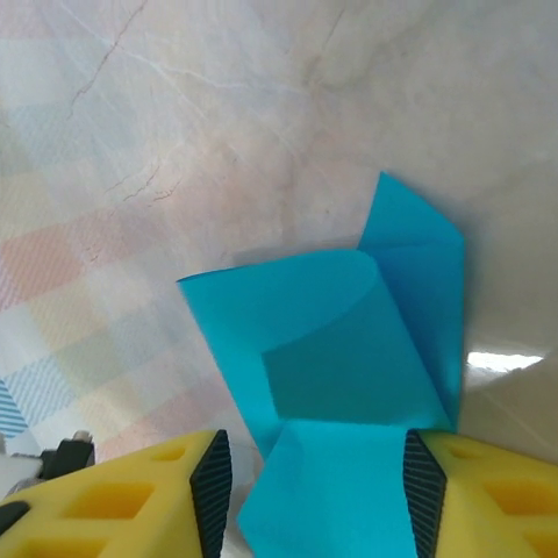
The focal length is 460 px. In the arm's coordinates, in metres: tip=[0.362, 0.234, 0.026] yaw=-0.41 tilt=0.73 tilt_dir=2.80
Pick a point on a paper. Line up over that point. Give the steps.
Paper: at (350, 349)
Going straight down, the gripper lands at: (349, 422)
Gap right in the image ≈ -0.001 m
Gap up in the image ≈ 0.019 m
Image right, in the arm's axes = (cos(yaw), sin(yaw)) = (cos(-0.41), sin(-0.41)) = (0.917, -0.399)
Image up, in the arm's axes = (-sin(yaw), cos(yaw)) = (0.399, 0.917)
Move = gap right * image right + gap up * image up = -0.001 * (0.917, -0.399) + 0.019 * (0.399, 0.917) = (0.007, 0.018) m
New position = tip + move = (0.362, 0.234) + (0.007, 0.018) = (0.369, 0.252) m
Length of the move = sqrt(0.007^2 + 0.018^2) = 0.019 m
Lined up before the move (within 0.02 m)? 0.019 < 0.02, so yes
